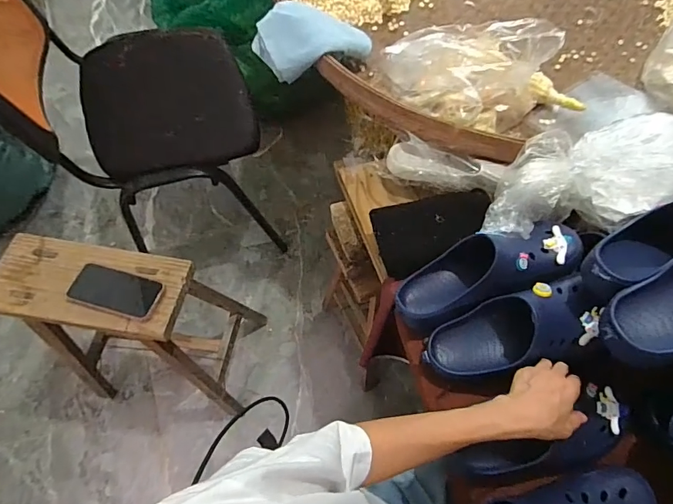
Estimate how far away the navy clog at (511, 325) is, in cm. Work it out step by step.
Opposite edges: (424, 365), (602, 306)
Physical size across the view ~ 25.8 cm
Size in the image = sqrt((602 - 424)**2 + (365 - 306)**2) = 188 px
Focal length ~ 430 px
Depth = focal length * physical size / size in the image = 430 * 25.8 / 188 = 59.0 cm
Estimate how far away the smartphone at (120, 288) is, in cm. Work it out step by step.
Opposite edges: (74, 280), (156, 302)
Physical size across the view ~ 15.5 cm
Size in the image = sqrt((156 - 74)**2 + (302 - 280)**2) = 85 px
Depth = focal length * physical size / size in the image = 430 * 15.5 / 85 = 78.4 cm
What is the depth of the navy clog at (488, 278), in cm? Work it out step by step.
Opposite edges: (395, 309), (575, 230)
Physical size across the view ~ 28.3 cm
Size in the image = sqrt((575 - 395)**2 + (309 - 230)**2) = 197 px
Depth = focal length * physical size / size in the image = 430 * 28.3 / 197 = 61.8 cm
